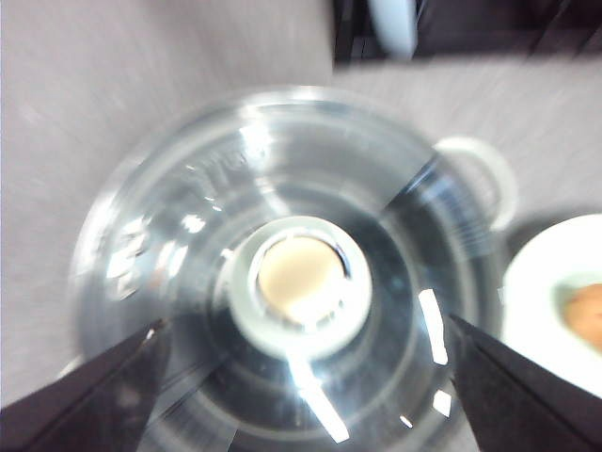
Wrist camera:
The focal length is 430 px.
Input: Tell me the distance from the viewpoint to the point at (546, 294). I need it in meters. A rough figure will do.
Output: 0.39 m.
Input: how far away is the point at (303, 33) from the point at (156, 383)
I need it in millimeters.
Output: 408 mm.
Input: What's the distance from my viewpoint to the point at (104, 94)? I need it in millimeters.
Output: 423 mm.
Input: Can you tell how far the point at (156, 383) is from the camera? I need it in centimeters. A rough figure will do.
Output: 12 cm.
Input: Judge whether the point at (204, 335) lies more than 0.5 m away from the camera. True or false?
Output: False.
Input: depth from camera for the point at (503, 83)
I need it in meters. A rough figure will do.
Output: 0.44 m.
